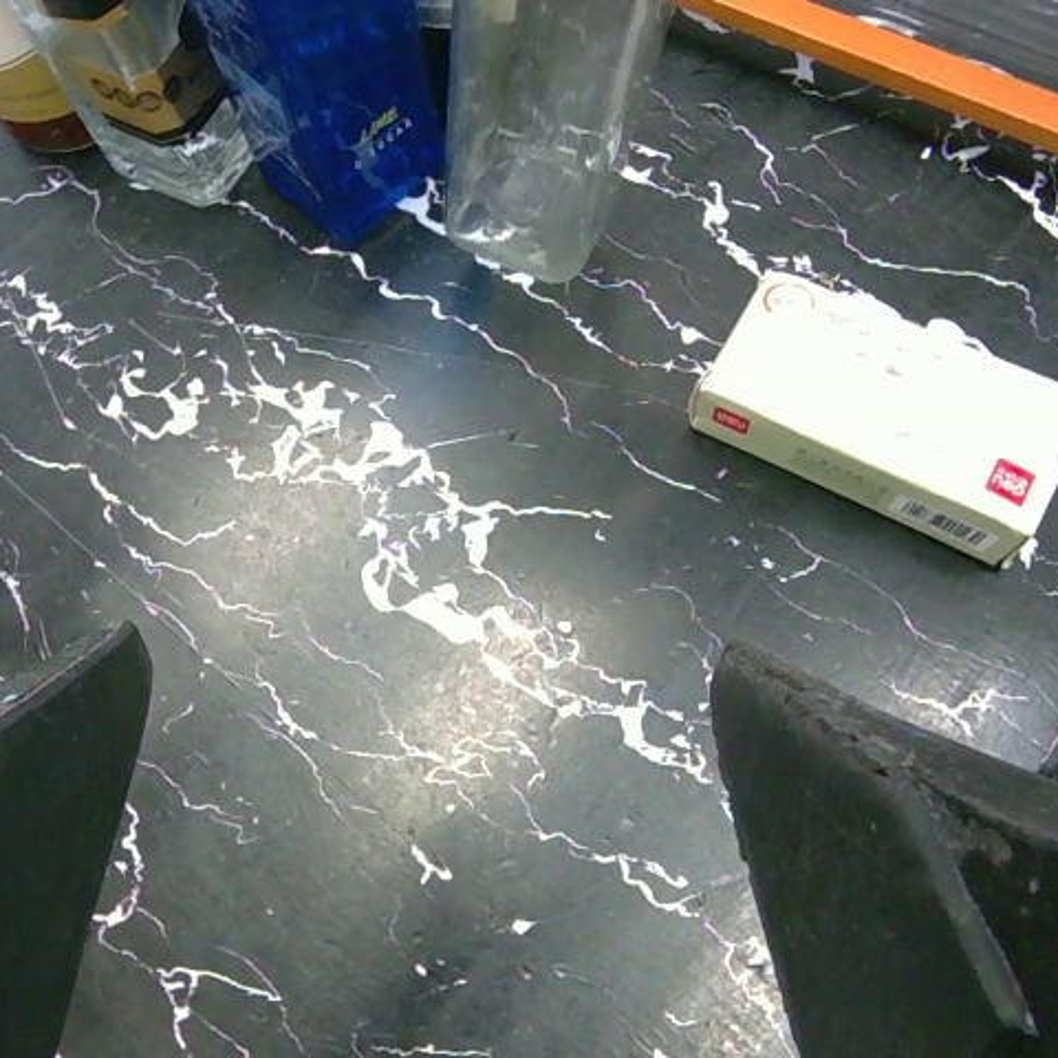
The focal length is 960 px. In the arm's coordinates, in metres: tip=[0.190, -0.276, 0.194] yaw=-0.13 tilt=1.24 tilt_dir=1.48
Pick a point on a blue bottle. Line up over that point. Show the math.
Blue bottle: pixel (320, 56)
Where the gripper would land: (486, 782)
Offset right in the image ≈ -0.047 m
Offset up in the image ≈ 0.225 m
Image right, in the arm's axes = (cos(yaw), sin(yaw)) = (cos(-0.13), sin(-0.13)) = (0.992, -0.130)
Image up, in the arm's axes = (-sin(yaw), cos(yaw)) = (0.130, 0.992)
Move = offset right × image right + offset up × image up = -0.047 × (0.992, -0.130) + 0.225 × (0.130, 0.992) = (-0.017, 0.229) m
Goal = tip + move = (0.190, -0.276) + (-0.017, 0.229) = (0.173, -0.047) m
Length of the move = √((-0.017)² + 0.229²) = 0.230 m
Already lined up (within 0.02 m)? 0.230 ≥ 0.02, so no
